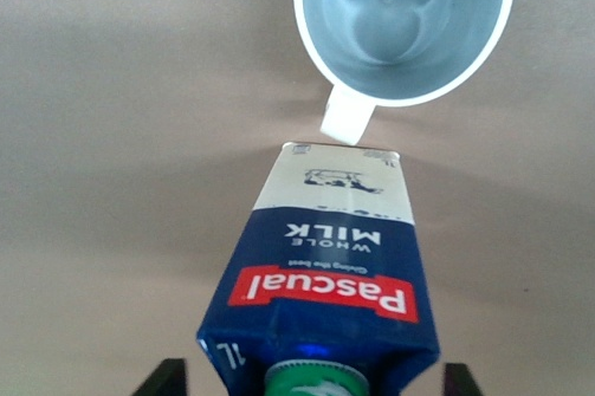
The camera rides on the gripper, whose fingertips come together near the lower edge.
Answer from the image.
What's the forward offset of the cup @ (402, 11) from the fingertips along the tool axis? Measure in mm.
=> ~100 millimetres.
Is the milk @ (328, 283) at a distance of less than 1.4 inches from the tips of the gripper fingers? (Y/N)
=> N.
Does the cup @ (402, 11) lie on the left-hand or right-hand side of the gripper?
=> Right.
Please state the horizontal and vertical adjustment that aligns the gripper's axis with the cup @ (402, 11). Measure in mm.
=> 42 millimetres to the right, then 167 millimetres up.
